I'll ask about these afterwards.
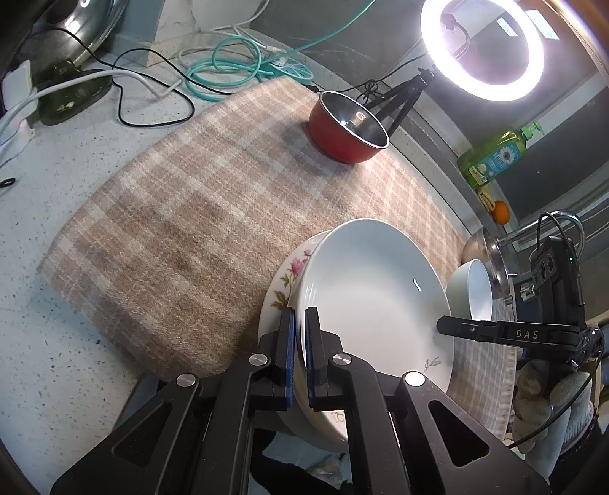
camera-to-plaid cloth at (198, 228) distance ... 17.7 cm
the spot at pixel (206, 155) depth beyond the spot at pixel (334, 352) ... 11.9 cm
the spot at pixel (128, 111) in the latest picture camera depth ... 20.4 cm
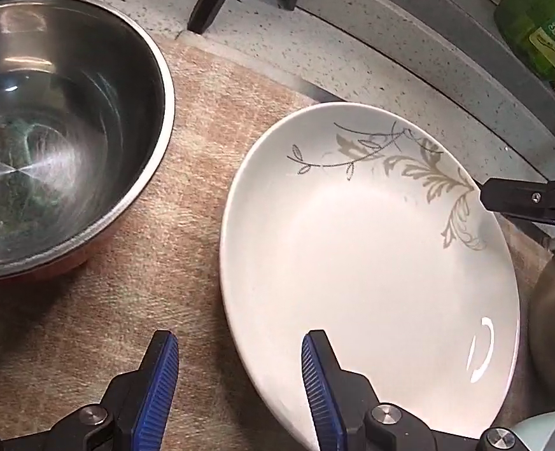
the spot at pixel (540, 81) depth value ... 32.7 cm
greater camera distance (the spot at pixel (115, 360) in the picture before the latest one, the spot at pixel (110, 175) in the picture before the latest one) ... the spot at pixel (110, 175) in the picture before the latest one
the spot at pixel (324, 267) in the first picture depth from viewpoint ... 15.5 cm
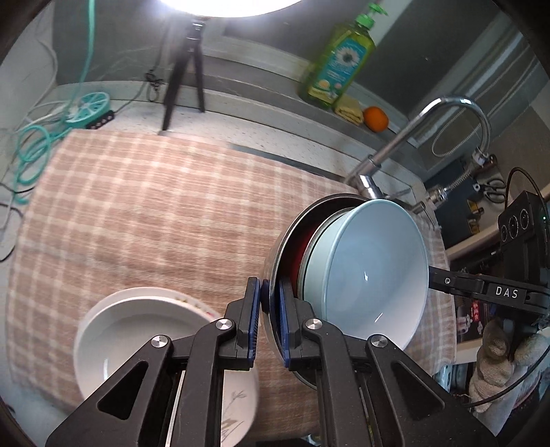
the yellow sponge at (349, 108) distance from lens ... 41.5 cm
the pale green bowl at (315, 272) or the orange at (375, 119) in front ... the pale green bowl
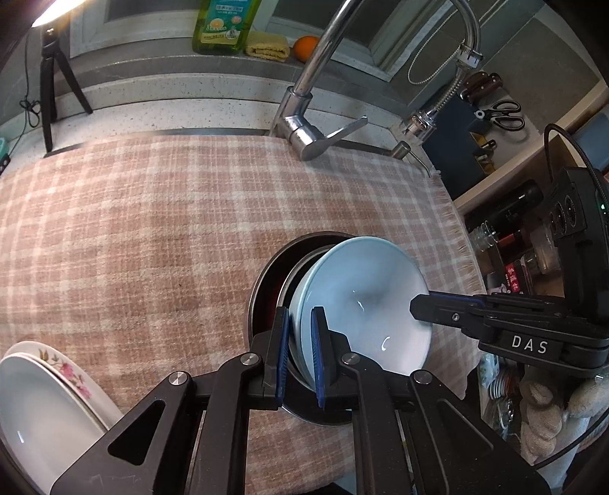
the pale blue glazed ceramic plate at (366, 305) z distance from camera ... 16.8 cm
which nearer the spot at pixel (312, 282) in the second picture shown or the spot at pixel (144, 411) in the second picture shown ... the spot at pixel (144, 411) in the second picture shown
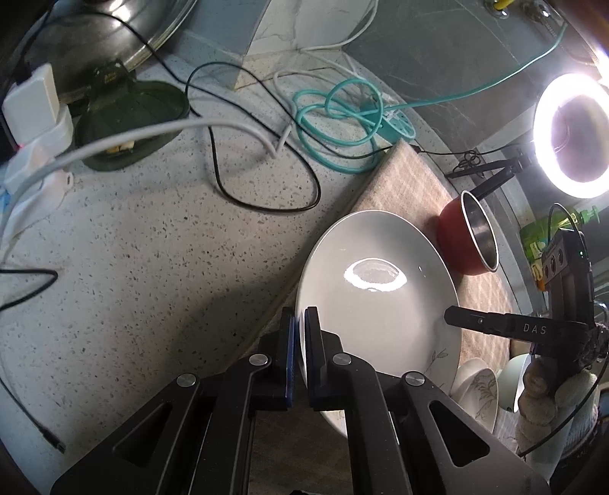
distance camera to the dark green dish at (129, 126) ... 15.8 cm
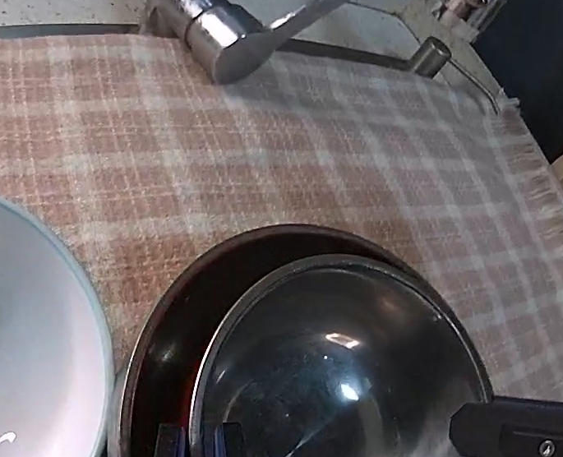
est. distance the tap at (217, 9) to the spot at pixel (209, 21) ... 1.1 cm
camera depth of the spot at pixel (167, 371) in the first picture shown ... 13.3 cm
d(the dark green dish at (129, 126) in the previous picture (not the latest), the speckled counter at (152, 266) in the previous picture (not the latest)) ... 14.5 cm
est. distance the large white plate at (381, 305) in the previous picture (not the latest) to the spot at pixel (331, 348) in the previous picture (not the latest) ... 10.5 cm
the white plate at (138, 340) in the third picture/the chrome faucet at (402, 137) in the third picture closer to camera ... the white plate
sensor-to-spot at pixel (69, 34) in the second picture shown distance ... 12.0 cm
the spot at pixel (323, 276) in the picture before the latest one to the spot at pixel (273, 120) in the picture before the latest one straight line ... 21.1 cm
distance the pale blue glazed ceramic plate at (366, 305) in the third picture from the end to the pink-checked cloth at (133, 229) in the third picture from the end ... 21.8 cm
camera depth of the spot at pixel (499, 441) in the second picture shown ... 6.4 cm
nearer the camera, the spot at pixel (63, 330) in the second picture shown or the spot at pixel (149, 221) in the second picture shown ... the spot at pixel (63, 330) in the second picture shown
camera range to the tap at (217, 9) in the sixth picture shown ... 27.8 cm
